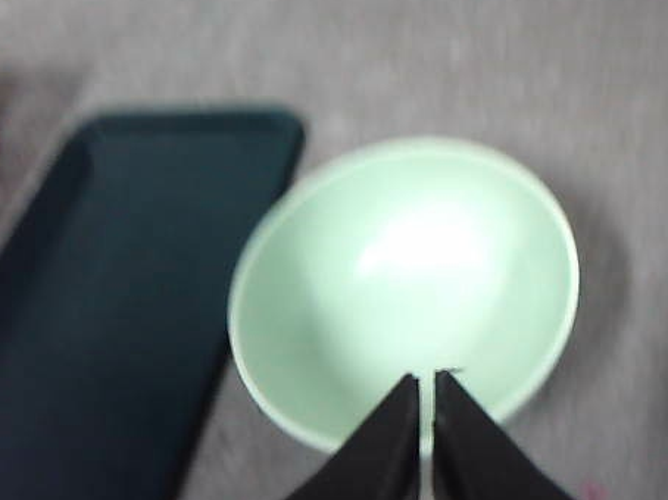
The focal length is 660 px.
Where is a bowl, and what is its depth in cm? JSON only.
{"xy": [420, 258], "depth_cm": 31.5}
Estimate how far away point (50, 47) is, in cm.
46.9
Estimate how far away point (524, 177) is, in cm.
26.6
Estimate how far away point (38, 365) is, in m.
0.32
